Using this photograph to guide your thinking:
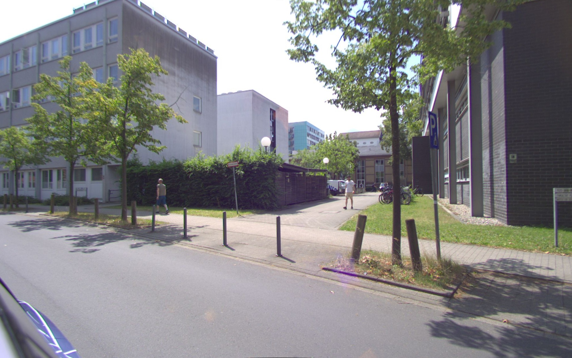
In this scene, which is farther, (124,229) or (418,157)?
(418,157)

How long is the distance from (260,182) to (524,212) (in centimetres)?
1096

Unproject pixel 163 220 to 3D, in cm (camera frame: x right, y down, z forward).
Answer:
(-489, 170, 1227)

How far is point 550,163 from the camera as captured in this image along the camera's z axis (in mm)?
9124

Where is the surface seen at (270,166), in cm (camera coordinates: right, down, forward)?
(-57, -63, 1599)

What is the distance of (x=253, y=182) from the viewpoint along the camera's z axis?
16.1 m

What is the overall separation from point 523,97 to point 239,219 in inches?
414

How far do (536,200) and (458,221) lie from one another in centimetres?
226

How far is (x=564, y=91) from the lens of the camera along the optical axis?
9020mm

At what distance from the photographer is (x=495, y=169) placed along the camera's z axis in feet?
35.6

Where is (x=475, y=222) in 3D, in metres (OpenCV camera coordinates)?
(6.58, 1.45, 10.11)

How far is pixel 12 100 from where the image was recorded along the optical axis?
29.2m

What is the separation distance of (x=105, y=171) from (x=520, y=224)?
25.9 m

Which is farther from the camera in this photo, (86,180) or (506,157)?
(86,180)

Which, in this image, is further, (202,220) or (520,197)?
(202,220)

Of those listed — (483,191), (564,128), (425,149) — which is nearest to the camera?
(564,128)

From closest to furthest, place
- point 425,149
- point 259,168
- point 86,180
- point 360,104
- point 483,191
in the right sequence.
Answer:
point 360,104, point 483,191, point 259,168, point 86,180, point 425,149

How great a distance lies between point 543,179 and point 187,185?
54.2 feet

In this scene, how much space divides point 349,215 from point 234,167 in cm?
711

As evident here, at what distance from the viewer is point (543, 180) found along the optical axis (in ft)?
30.2

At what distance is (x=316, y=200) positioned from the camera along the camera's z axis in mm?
25530

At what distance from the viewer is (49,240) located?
26.4ft

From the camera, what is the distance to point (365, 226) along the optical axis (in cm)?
956
